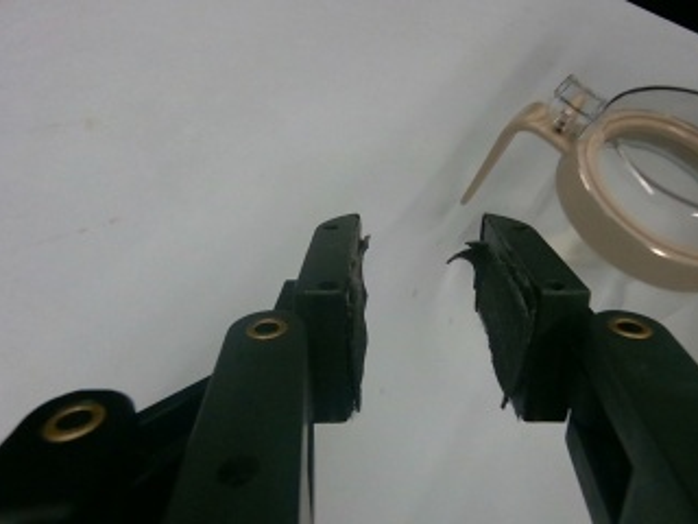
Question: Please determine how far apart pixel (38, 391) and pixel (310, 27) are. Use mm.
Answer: Approximately 290 mm.

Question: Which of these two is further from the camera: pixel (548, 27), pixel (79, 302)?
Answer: Pixel (548, 27).

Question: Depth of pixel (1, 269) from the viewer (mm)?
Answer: Approximately 224 mm.

